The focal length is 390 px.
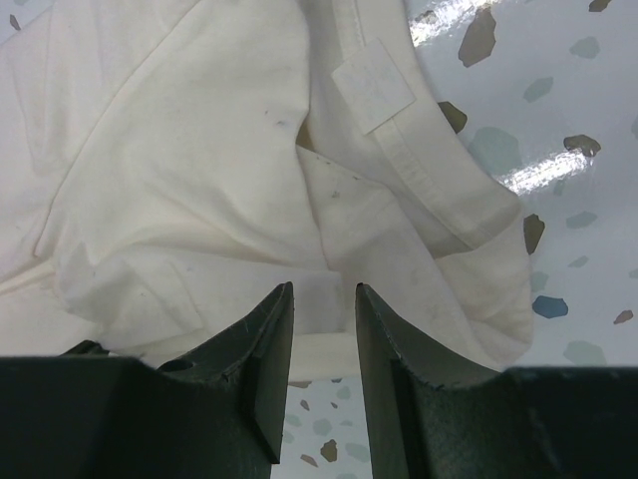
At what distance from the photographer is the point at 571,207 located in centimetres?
16.9

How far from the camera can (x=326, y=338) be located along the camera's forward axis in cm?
21.3

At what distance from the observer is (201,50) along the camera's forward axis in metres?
0.17

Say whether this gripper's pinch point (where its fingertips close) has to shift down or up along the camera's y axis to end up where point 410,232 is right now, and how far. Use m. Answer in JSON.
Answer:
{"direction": "up", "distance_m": 0.024}

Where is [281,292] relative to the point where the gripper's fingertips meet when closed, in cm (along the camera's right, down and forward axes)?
(-1.4, -0.2, -1.9)

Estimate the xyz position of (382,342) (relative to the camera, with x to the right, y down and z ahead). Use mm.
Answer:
(12, 22, 89)

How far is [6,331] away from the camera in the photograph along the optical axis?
1.007ft

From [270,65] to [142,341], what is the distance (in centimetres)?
17.9

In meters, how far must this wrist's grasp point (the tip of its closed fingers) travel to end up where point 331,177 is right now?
0.06

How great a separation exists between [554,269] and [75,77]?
0.837 feet

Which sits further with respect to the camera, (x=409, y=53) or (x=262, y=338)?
(x=409, y=53)

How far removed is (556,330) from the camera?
19.0cm

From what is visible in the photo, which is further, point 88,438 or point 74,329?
point 74,329

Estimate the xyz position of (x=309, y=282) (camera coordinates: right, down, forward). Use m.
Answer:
(-0.009, 0.018, 0.192)

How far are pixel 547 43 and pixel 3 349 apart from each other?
1.387 feet

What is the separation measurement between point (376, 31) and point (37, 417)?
0.18m

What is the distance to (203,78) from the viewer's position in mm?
178

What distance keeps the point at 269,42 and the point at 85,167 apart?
5.16 inches

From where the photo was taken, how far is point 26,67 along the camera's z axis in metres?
0.21

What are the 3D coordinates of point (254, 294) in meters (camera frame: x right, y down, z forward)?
(-0.037, 0.025, 0.202)

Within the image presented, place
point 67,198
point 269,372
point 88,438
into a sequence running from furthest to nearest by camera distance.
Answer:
point 67,198 → point 269,372 → point 88,438

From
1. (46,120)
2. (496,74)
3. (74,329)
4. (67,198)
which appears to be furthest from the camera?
(74,329)

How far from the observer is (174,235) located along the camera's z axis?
0.694 feet

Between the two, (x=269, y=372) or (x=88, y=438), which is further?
(x=269, y=372)

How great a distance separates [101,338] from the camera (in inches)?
10.06

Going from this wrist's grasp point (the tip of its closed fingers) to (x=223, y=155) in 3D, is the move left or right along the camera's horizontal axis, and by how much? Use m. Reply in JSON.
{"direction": "left", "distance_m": 0.049}

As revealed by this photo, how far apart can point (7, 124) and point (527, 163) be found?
0.951 feet
